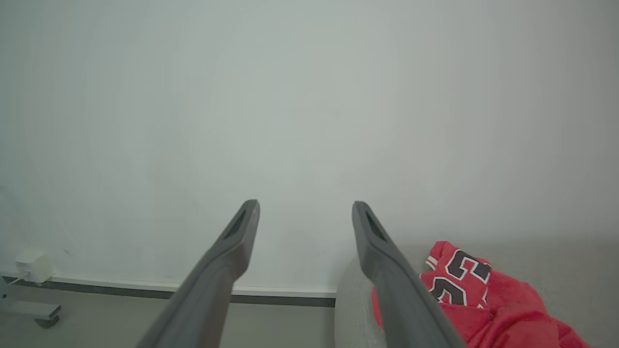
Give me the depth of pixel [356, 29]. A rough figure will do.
approximately 457 mm
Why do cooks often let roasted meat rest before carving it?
Resting helps the meat hold on to more of its juices when it is cut.
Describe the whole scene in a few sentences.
Two dark gripper fingers reach into view in front of a plain, pale wall. At the lower right, a crumpled red cloth with black and white markings lies on a rounded grey surface. A grey floor runs along the bottom, with a small white box by the wall and part of a wheeled base at the far left.
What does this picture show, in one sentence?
A gripper's two fingers are seen in front of a pale wall, with a crumpled red garment on a grey surface at the lower right.
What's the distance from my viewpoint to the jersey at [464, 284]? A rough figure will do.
approximately 253 mm
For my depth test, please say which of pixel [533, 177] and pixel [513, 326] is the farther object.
pixel [533, 177]
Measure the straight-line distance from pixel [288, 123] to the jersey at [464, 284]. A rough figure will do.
approximately 444 mm
